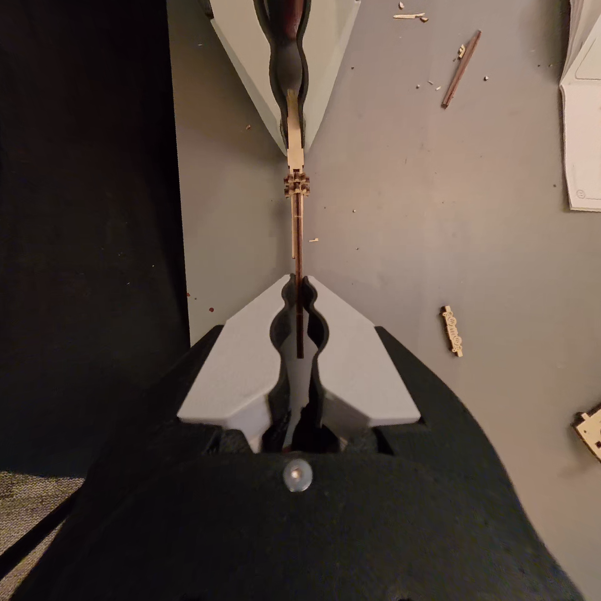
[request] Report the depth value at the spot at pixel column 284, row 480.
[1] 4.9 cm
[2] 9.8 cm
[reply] [1]
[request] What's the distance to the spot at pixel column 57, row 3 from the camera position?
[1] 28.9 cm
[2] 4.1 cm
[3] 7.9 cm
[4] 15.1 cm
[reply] [4]
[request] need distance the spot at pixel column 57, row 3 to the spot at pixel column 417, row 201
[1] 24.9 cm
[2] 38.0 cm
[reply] [1]
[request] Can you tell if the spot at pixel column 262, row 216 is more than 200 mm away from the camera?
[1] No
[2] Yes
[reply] [1]
